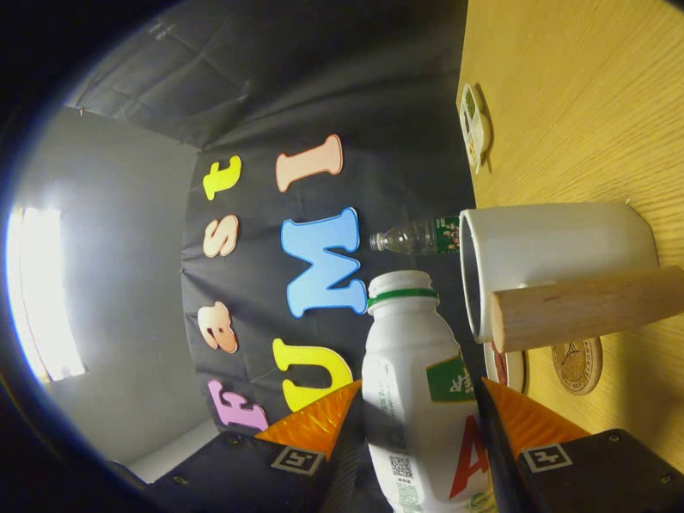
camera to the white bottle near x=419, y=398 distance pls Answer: 94 mm.
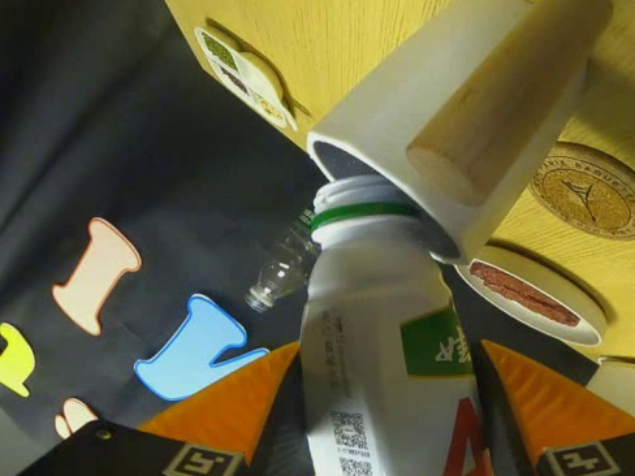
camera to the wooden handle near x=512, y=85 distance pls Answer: 76 mm.
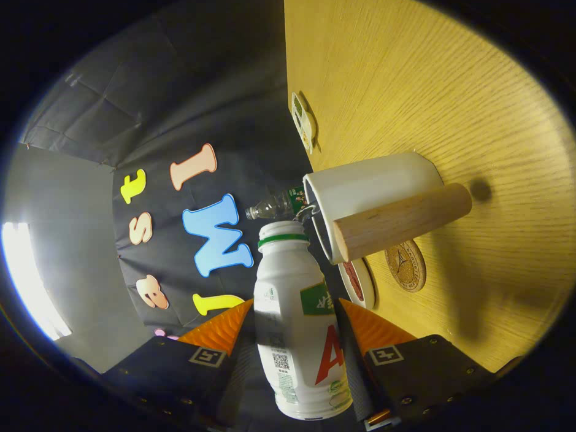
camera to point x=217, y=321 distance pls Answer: 99 mm.
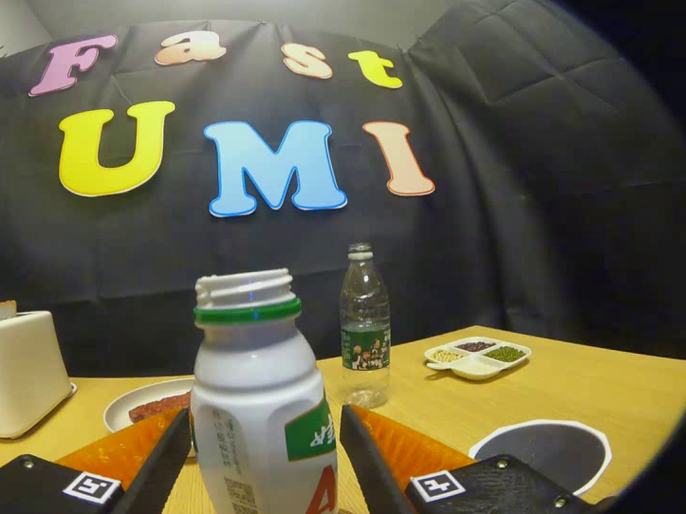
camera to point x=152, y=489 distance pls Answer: 61 mm.
